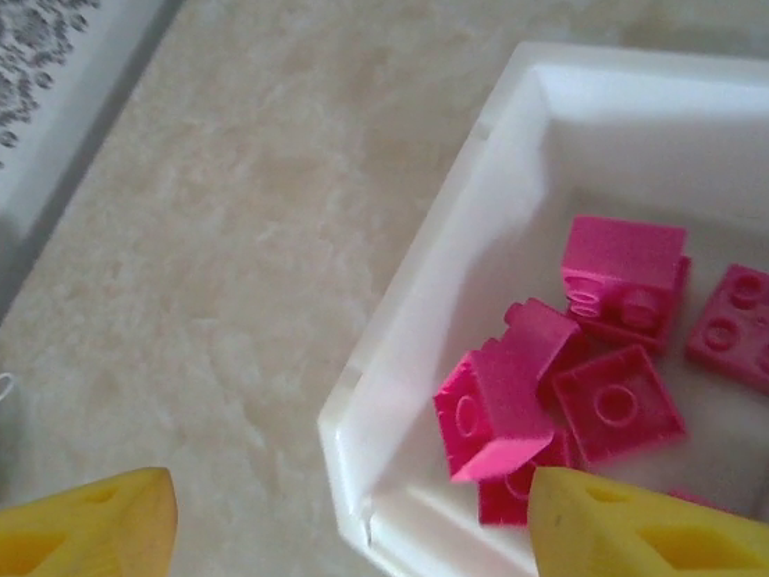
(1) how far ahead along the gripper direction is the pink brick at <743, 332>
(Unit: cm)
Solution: 7.7 cm.
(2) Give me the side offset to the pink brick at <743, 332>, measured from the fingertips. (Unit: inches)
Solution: 4.8 in right.
